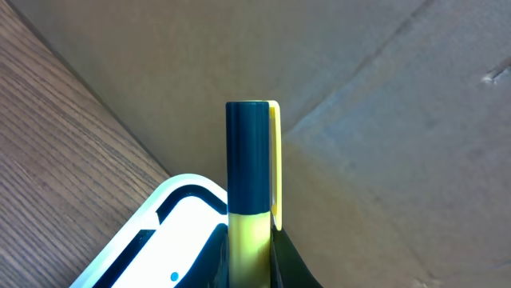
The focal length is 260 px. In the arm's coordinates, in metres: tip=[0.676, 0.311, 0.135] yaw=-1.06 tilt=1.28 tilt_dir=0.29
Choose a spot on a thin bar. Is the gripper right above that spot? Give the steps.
Thin bar: at (249, 160)
Where the gripper would land: below the image
Error right in the image ≈ -0.021 m
Error up in the image ≈ 0.008 m
Image right, in the arm's axes = (cos(yaw), sin(yaw)) = (cos(-1.06), sin(-1.06)) = (0.489, -0.872)
Image up, in the arm's axes = (-sin(yaw), cos(yaw)) = (0.872, 0.489)
Move = error right * image right + error up * image up = -0.021 * (0.489, -0.872) + 0.008 * (0.872, 0.489) = (-0.003, 0.022) m
Goal = tip + move = (0.676, 0.311) + (-0.003, 0.022) = (0.673, 0.333) m
Distance to move = sqrt((-0.003)^2 + 0.022^2) = 0.022 m
Lined up (within 0.02 m)? 0.022 >= 0.02, so no
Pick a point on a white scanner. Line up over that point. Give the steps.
White scanner: at (160, 232)
Where the gripper would land: below the image
Error right in the image ≈ -0.021 m
Error up in the image ≈ 0.015 m
Image right, in the arm's axes = (cos(yaw), sin(yaw)) = (cos(-1.06), sin(-1.06)) = (0.489, -0.872)
Image up, in the arm's axes = (-sin(yaw), cos(yaw)) = (0.872, 0.489)
Move = error right * image right + error up * image up = -0.021 * (0.489, -0.872) + 0.015 * (0.872, 0.489) = (0.003, 0.026) m
Goal = tip + move = (0.676, 0.311) + (0.003, 0.026) = (0.679, 0.337) m
Distance to move = sqrt(0.003^2 + 0.026^2) = 0.026 m
Lined up before moving (within 0.02 m)? 0.026 >= 0.02, so no
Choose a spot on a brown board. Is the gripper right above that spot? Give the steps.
Brown board: at (383, 120)
Where the gripper would land: below the image
Error right in the image ≈ 0.063 m
Error up in the image ≈ 0.072 m
Image right, in the arm's axes = (cos(yaw), sin(yaw)) = (cos(-1.06), sin(-1.06)) = (0.489, -0.872)
Image up, in the arm's axes = (-sin(yaw), cos(yaw)) = (0.872, 0.489)
Move = error right * image right + error up * image up = 0.063 * (0.489, -0.872) + 0.072 * (0.872, 0.489) = (0.094, -0.020) m
Goal = tip + move = (0.676, 0.311) + (0.094, -0.020) = (0.770, 0.291) m
Distance to move = sqrt(0.094^2 + (-0.020)^2) = 0.096 m
Lined up (within 0.02 m)? 0.096 >= 0.02, so no
